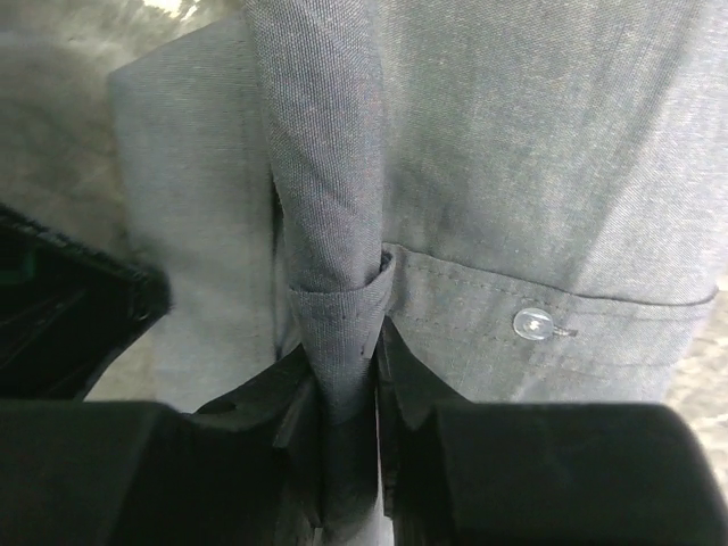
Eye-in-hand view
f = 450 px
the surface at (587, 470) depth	31 millimeters
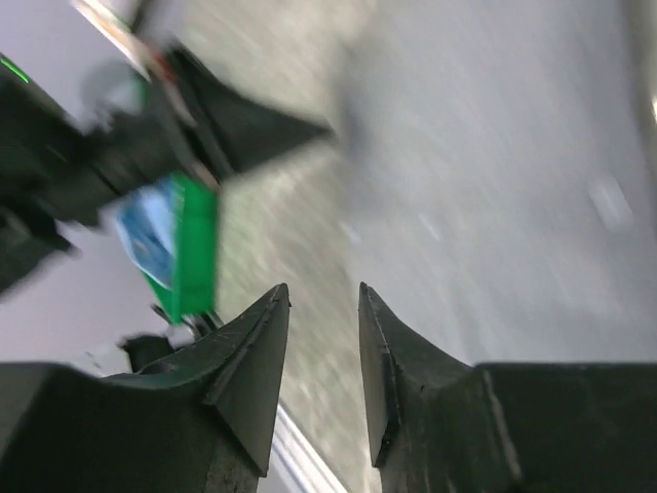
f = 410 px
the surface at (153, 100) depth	255 millimeters
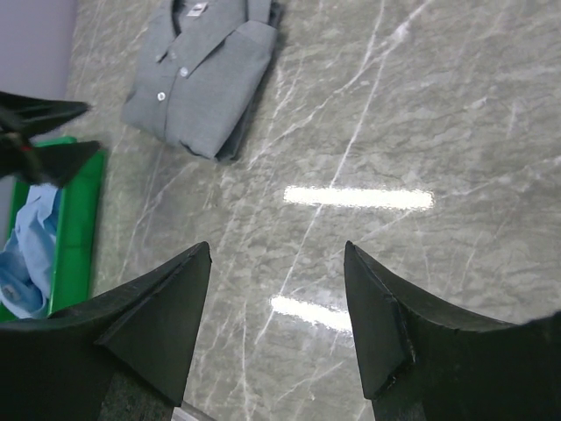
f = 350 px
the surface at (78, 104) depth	407 millimeters
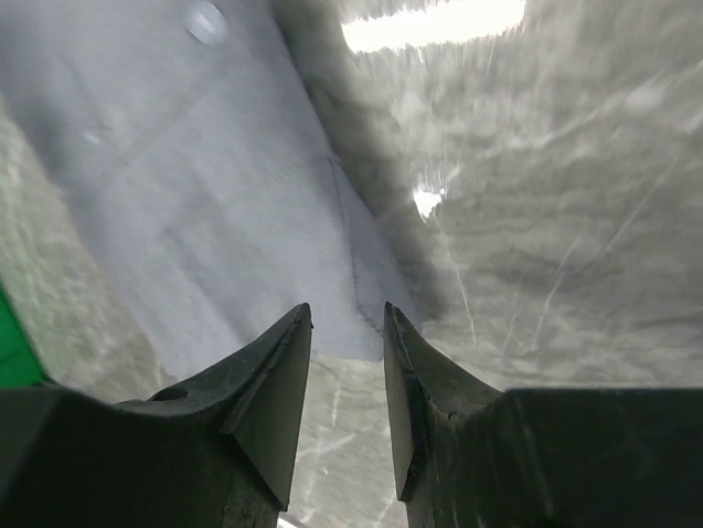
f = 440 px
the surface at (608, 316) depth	145 millimeters
